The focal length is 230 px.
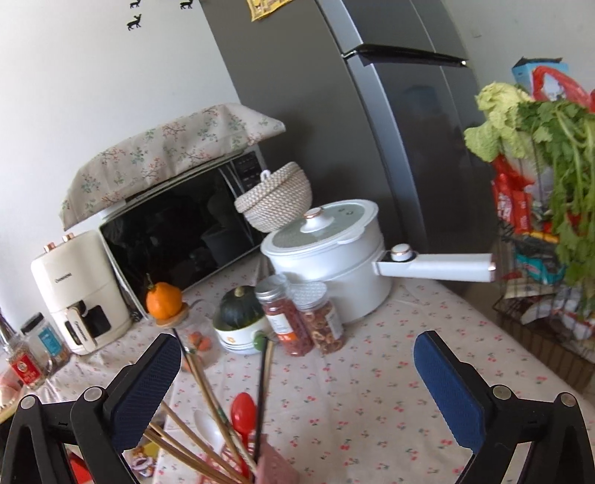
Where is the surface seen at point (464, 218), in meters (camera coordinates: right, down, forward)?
(0.577, -0.110, 0.825)

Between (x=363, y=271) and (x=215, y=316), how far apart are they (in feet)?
1.076

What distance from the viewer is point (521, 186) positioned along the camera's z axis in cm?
33.7

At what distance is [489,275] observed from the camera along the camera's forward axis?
1.115ft

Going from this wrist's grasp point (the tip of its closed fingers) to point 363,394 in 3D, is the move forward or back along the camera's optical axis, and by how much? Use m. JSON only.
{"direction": "forward", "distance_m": 0.233}

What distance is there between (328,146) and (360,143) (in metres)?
0.118

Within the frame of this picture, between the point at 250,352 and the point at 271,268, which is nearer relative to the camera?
the point at 250,352

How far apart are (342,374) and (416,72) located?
80.0cm

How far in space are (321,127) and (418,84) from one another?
1.049 feet

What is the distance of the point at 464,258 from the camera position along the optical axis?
1.232 feet

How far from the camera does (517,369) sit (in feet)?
0.855

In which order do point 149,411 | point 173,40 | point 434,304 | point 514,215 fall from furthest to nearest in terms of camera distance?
point 173,40 → point 434,304 → point 514,215 → point 149,411

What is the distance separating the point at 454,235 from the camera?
776mm

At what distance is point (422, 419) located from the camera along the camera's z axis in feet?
0.921

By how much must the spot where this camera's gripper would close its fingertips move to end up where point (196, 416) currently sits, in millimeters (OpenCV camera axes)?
(-113, 144, 115)

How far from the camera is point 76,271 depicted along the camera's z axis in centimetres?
52.9

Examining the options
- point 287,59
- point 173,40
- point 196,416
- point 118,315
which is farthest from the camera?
point 173,40

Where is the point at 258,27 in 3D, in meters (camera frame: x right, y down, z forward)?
(-0.133, -0.732, 0.673)

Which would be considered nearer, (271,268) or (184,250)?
(184,250)

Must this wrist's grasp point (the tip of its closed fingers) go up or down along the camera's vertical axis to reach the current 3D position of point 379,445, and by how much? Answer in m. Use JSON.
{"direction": "down", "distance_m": 0.211}

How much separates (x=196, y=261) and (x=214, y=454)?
51.7cm

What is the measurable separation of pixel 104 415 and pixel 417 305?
0.522m

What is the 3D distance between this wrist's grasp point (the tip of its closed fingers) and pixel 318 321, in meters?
0.322

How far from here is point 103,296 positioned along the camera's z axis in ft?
1.926

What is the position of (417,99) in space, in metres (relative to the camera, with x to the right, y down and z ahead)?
(0.328, -0.413, 0.621)

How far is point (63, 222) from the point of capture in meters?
0.413

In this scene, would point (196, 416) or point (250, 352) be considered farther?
point (250, 352)
